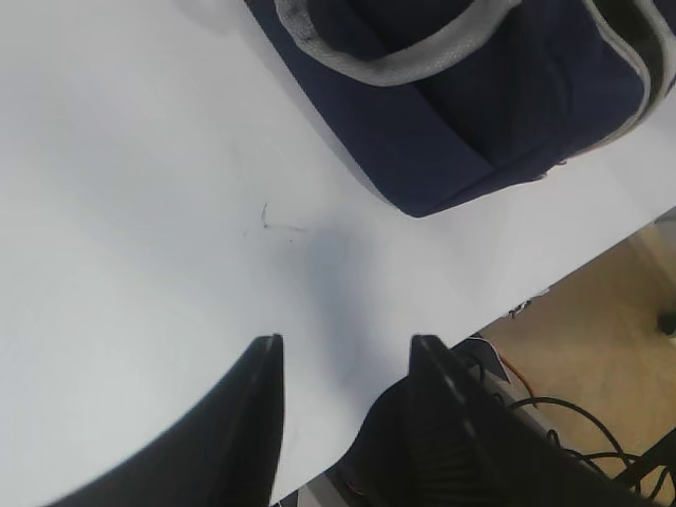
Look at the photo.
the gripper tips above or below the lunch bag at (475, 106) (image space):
below
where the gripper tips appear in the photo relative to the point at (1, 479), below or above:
above
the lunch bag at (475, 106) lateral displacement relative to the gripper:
right: 2.4 in
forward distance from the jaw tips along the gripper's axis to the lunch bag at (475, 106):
6.1 in
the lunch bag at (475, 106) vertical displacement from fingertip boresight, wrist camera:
up: 1.8 in
